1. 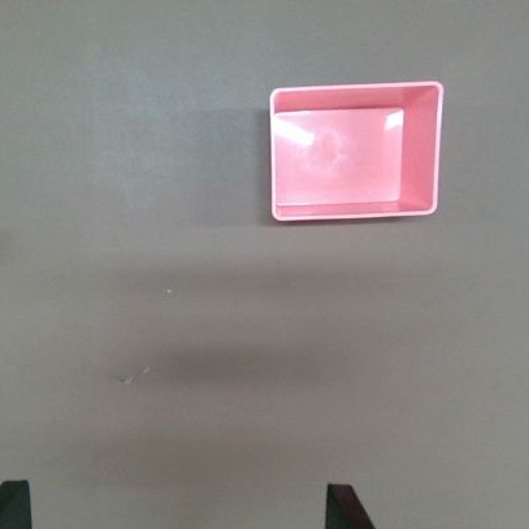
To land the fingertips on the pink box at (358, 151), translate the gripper 15.3 cm to the right, 18.0 cm up and 35.0 cm forward.
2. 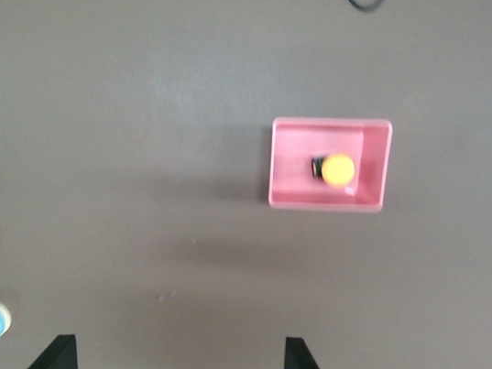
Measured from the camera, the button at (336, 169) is 43.2 cm away.
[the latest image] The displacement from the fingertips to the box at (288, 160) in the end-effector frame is 13.0 cm to the right, 10.1 cm up and 36.0 cm forward.
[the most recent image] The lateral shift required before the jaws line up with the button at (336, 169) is 17.1 cm to the right.
